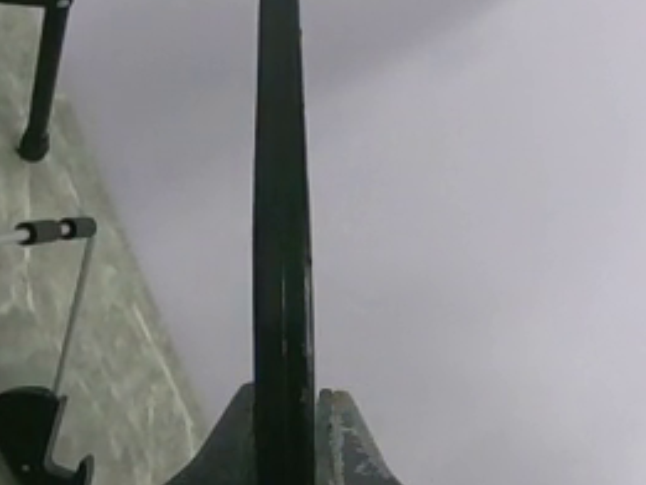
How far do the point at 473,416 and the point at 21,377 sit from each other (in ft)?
1.192

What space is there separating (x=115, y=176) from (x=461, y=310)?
30.3 centimetres

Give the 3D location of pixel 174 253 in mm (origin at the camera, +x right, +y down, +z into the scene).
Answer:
(-121, 10, 797)

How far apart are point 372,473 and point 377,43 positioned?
68.6cm

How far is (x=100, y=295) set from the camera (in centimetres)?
67.8

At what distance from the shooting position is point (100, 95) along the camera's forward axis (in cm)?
80.8

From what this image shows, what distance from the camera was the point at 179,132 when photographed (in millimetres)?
796

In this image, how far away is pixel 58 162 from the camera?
70.5 centimetres

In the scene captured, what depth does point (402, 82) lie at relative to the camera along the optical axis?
0.762 m

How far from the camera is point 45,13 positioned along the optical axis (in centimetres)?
53.9

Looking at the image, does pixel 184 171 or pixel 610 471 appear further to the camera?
pixel 184 171

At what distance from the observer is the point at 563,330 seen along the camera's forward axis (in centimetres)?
74.0

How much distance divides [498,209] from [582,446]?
19.5cm

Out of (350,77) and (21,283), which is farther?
(350,77)

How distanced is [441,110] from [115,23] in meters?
0.278

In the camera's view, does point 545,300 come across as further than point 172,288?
No

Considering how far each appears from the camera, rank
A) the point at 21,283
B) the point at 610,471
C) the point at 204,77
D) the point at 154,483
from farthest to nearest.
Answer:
the point at 204,77 > the point at 610,471 > the point at 154,483 > the point at 21,283

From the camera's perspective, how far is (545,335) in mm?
742

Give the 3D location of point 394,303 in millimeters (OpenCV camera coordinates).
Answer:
(57, 48, 764)

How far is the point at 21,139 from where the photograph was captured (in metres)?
0.666

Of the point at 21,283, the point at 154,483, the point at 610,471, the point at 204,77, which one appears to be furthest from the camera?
the point at 204,77

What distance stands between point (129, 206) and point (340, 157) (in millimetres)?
178

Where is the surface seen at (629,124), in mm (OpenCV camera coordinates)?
(232, -88, 730)
